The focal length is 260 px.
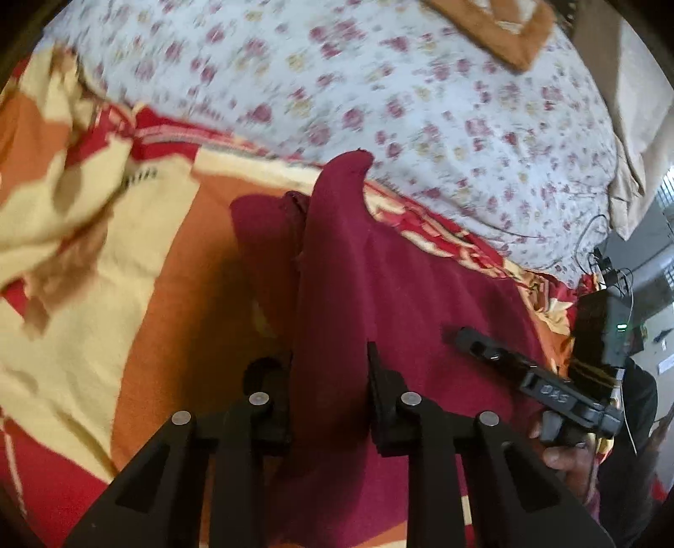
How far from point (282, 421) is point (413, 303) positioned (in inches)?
6.21

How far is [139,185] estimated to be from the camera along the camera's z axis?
0.171 meters

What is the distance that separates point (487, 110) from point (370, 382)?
44.9cm

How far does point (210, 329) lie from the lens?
0.492ft

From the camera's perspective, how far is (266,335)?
0.538 feet

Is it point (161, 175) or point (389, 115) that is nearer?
point (161, 175)

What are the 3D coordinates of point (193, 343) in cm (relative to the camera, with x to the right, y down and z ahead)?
(-8.9, 3.8, 14.0)

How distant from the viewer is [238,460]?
0.051 m

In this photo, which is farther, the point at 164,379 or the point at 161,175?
the point at 161,175

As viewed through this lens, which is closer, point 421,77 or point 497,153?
point 421,77

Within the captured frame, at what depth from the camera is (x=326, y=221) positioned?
0.145 meters

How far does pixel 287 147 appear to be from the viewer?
287mm

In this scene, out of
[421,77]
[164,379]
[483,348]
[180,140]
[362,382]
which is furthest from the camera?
[421,77]

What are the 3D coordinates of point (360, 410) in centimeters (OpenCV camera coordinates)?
(0.8, 4.6, 8.5)

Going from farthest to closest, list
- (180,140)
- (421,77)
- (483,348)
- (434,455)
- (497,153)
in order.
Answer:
1. (497,153)
2. (421,77)
3. (180,140)
4. (483,348)
5. (434,455)

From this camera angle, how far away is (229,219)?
0.204 m

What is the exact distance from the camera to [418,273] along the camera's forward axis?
0.227m

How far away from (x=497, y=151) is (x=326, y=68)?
11.87 inches

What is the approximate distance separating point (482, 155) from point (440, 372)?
343 mm

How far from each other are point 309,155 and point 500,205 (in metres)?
0.323

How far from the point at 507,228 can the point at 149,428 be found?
1.784 feet

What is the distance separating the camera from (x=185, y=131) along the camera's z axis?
23.6cm

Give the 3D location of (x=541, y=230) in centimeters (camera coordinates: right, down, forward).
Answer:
(44.3, -11.3, 42.5)
